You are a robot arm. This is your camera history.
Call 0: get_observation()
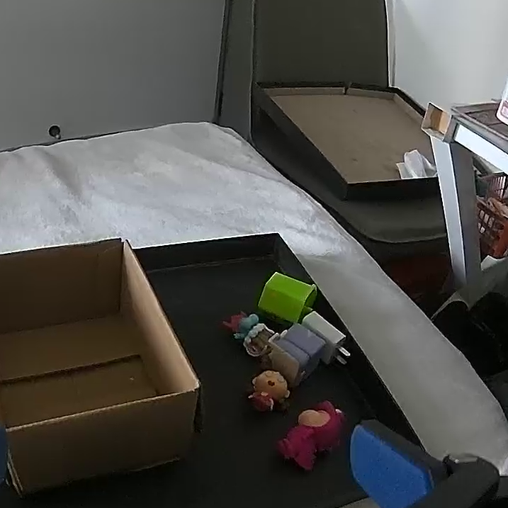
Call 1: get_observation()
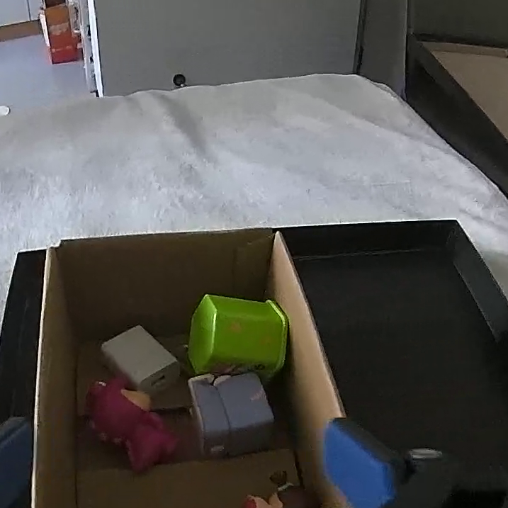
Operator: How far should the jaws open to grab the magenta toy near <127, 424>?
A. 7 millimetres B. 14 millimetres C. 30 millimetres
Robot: C. 30 millimetres
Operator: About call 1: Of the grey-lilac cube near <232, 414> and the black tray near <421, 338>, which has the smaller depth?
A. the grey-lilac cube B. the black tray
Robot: A. the grey-lilac cube
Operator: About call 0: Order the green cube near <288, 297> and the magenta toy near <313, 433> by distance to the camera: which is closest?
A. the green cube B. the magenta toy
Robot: B. the magenta toy
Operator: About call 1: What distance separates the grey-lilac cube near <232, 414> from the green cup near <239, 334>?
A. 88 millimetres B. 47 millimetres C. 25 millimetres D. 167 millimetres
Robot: B. 47 millimetres
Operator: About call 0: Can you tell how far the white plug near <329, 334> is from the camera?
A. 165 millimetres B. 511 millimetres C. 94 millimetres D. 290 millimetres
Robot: B. 511 millimetres
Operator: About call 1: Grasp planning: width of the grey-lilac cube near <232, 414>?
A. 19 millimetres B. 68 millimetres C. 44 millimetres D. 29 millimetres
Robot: C. 44 millimetres
